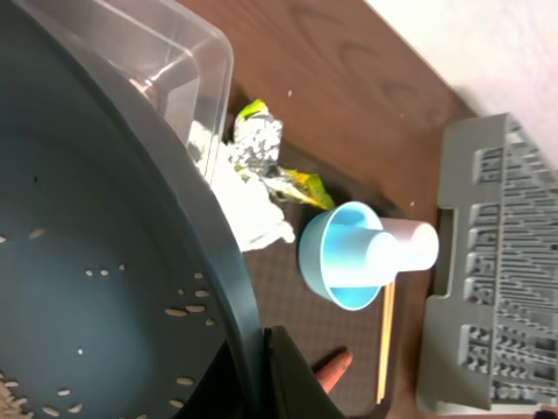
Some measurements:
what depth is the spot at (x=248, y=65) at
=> Relative to the camera, the spot at (x=248, y=65) sits at a depth of 16.1 in.
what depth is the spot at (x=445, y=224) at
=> Relative to the camera, the spot at (x=445, y=224) sits at a depth of 25.8 in.
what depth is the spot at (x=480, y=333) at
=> Relative to the camera, the spot at (x=480, y=333) sits at a depth of 22.5 in.
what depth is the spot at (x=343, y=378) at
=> Relative to the camera, the spot at (x=343, y=378) sits at a depth of 18.8 in.
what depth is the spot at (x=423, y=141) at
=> Relative to the camera, the spot at (x=423, y=141) sits at a depth of 26.1 in.
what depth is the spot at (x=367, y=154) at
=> Relative to the camera, the spot at (x=367, y=154) sits at a depth of 21.6 in.
